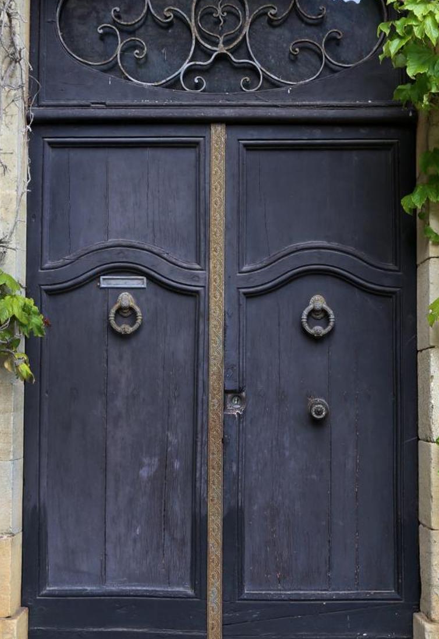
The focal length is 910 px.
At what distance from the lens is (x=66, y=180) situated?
349cm

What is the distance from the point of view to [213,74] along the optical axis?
350 centimetres

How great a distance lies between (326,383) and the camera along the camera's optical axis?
11.4 feet

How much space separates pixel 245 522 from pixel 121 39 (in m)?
1.91

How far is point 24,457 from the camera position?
3.45 metres

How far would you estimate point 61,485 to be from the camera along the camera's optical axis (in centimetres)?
348

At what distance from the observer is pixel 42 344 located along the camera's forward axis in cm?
347

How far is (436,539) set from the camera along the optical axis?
129 inches

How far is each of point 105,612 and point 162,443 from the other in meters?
0.66

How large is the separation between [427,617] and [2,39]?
259cm

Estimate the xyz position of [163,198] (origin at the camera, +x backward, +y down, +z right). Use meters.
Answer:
(-3.49, -0.47, -0.22)

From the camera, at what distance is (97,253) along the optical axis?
3.46m

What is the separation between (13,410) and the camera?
3.30 meters

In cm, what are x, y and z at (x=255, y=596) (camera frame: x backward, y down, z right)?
(-346, 103, 13)

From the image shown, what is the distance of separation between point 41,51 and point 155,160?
2.00 feet

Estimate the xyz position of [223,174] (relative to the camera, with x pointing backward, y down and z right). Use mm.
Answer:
(-3474, -556, 16)

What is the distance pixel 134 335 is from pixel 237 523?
80cm

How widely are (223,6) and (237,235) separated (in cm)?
90
